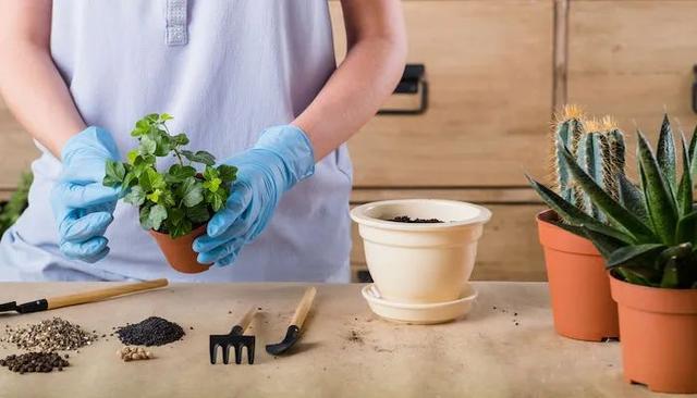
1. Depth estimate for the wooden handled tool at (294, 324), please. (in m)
1.70 meters
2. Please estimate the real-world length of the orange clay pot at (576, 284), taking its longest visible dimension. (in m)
0.14 meters
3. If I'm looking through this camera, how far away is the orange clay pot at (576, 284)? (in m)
1.67 meters
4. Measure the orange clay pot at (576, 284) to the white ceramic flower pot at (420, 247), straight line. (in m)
0.17 meters
